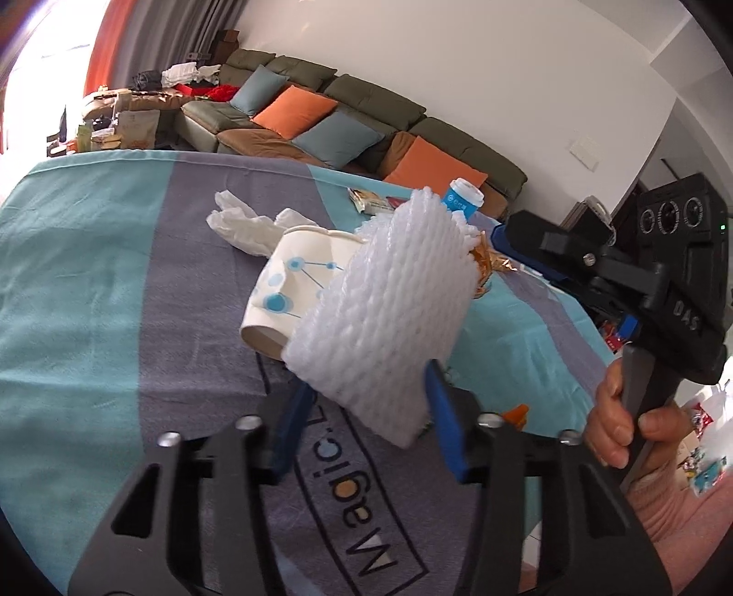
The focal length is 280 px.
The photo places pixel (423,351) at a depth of 13 centimetres.
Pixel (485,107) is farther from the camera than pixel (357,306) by 118 centimetres.
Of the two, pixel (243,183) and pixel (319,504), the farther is pixel (243,183).
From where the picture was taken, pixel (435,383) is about 10 centimetres away.
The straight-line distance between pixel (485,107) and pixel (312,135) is 104 centimetres.
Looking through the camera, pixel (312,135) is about 141 centimetres away.
